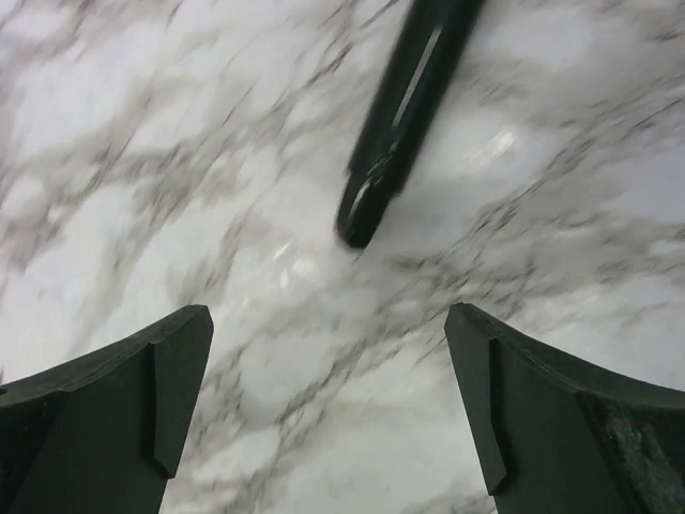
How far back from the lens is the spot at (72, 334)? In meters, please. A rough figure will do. I'd estimate 0.29 m.
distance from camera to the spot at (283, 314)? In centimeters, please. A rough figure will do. It's 25 cm away.
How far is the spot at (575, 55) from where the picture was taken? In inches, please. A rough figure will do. The depth is 8 in.
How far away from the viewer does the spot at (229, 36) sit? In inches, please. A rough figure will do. I'd say 9 in.
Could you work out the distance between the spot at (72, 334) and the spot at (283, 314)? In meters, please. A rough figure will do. Roughly 0.16 m in a straight line.
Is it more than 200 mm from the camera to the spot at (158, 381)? Nope
